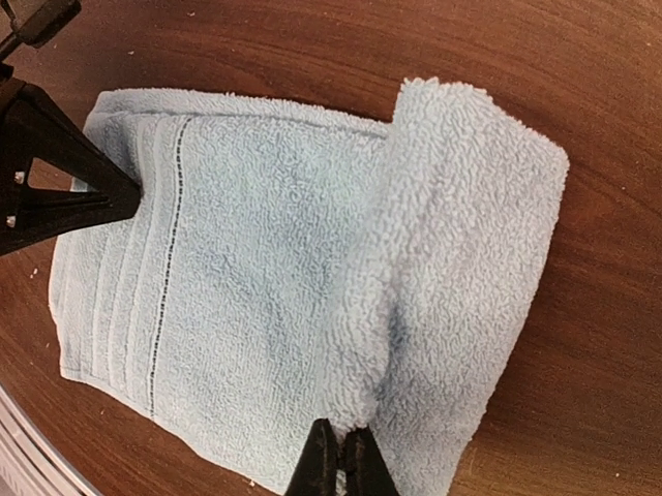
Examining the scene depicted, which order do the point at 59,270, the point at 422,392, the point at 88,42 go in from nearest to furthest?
1. the point at 422,392
2. the point at 59,270
3. the point at 88,42

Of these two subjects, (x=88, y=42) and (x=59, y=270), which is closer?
(x=59, y=270)

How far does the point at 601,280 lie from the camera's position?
119 millimetres

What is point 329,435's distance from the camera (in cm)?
8.1

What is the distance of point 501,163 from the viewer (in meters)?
0.100

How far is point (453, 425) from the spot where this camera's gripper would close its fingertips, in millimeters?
44

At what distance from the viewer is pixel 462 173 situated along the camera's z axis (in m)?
0.100

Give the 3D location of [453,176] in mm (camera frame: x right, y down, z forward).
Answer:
(35, -21, 100)

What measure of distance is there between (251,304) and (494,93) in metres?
0.136

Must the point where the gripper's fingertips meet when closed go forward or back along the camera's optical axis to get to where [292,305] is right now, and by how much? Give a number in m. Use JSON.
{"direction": "forward", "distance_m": 0.037}

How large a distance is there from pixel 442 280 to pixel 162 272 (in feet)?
0.382

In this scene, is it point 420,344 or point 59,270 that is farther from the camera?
point 59,270

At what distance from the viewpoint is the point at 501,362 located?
107mm

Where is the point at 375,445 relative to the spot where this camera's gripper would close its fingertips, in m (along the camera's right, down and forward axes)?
(0.008, -0.006, -0.017)

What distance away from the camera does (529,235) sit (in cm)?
10.3

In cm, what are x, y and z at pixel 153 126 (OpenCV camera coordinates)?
(-8.5, -5.6, 14.3)

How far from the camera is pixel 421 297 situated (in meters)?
0.107

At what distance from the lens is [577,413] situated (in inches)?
4.58

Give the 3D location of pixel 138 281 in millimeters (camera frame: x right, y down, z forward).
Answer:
(-93, 17, 147)

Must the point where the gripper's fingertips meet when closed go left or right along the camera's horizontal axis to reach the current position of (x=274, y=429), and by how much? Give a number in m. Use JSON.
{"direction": "left", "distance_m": 0.026}

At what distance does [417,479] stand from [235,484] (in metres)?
0.094

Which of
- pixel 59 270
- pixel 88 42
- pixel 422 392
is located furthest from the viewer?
pixel 88 42

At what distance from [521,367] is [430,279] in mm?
63

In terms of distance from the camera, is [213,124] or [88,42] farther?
[88,42]

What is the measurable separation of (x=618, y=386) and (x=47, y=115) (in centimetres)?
26.6

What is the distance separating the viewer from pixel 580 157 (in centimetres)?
12.4

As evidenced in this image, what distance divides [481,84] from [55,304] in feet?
0.823
